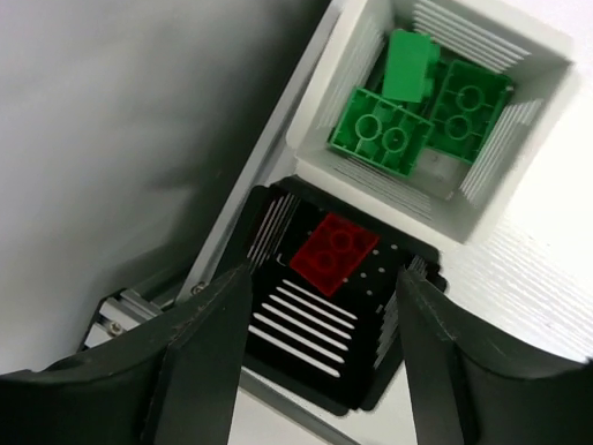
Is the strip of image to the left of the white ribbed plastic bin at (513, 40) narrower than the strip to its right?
no
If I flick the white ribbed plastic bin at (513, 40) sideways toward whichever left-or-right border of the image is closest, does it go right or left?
right
